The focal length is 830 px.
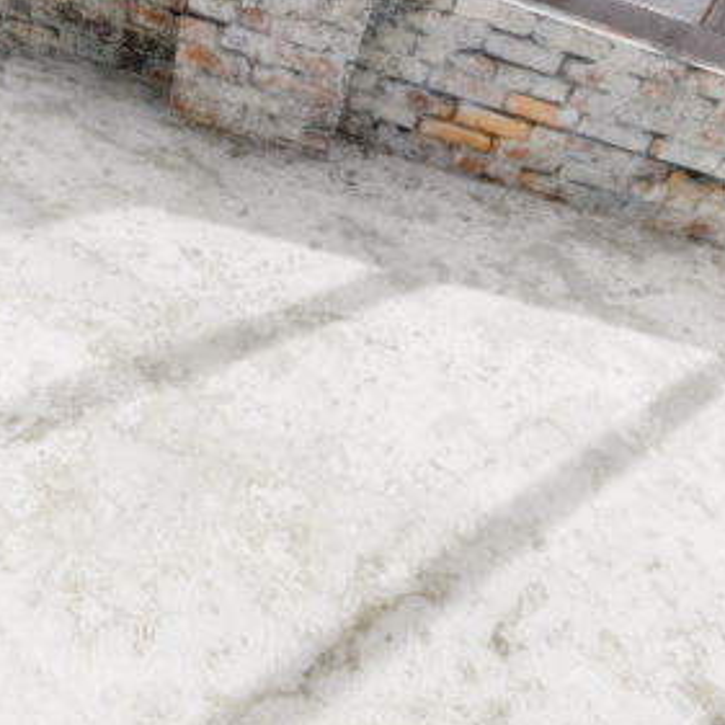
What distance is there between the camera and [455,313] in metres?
2.76

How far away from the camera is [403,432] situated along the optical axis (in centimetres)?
230

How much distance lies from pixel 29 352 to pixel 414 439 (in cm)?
103

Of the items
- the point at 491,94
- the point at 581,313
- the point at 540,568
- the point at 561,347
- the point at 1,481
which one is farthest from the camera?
the point at 491,94

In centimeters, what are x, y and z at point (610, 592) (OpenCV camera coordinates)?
(64, 60, 211)

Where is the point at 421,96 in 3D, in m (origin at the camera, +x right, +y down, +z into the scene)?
(0.23, -1.02, 3.21)

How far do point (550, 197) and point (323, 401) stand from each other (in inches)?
67.3

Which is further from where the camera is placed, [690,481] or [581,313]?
[581,313]

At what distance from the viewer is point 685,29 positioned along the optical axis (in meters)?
3.12

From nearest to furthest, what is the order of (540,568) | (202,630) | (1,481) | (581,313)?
1. (202,630)
2. (1,481)
3. (540,568)
4. (581,313)

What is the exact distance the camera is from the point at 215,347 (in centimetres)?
233

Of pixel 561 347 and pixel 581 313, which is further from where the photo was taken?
pixel 581 313

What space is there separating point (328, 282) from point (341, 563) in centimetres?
104

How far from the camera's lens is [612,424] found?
8.50 ft

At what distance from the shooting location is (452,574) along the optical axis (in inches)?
79.1

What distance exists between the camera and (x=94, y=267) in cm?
242

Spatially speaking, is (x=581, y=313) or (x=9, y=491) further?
(x=581, y=313)

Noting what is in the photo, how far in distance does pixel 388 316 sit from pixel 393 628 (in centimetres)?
109

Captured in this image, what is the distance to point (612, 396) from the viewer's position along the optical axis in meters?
2.69

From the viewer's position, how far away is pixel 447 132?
10.9 ft

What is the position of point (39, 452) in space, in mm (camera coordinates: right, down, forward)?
(-742, 212, 1922)

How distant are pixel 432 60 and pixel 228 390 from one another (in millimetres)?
1621

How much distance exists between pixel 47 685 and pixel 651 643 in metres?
1.40
